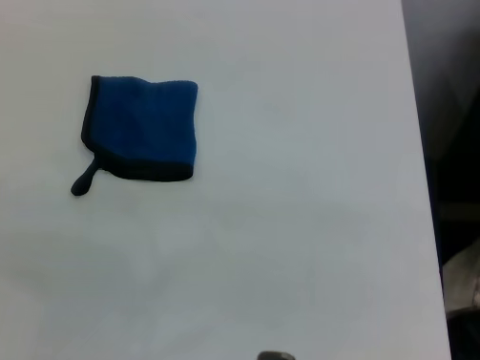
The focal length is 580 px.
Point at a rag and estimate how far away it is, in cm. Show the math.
Pixel: (145, 127)
Edge pixels: (81, 135), (195, 139)
Size in the image = sqrt((195 - 81)^2 + (139 - 135)^2) = 114 px
True size: about 11.4 cm
Distance from the camera = focal length * true size / size in the image = 580 * 11.4 / 114 = 58.0 cm
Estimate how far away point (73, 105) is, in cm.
60.8
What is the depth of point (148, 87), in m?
0.612
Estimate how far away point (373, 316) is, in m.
0.494
